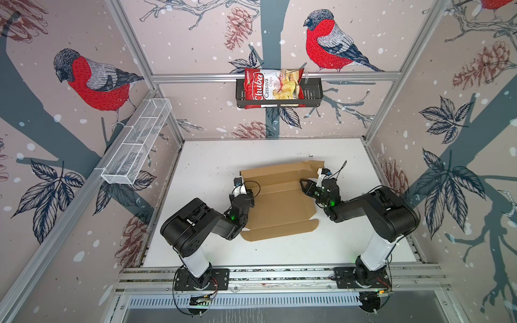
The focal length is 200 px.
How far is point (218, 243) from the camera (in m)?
0.836
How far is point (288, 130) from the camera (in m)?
1.234
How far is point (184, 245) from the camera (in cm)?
45.5
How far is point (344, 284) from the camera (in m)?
0.732
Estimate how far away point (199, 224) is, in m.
0.490
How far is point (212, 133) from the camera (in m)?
1.250
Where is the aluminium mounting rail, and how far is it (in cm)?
(277, 278), 76.1 cm
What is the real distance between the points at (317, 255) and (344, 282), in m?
0.129
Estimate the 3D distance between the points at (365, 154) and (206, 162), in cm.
93.3
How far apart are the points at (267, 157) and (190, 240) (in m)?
0.730
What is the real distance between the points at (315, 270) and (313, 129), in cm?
77.4
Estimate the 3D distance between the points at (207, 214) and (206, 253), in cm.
38.2
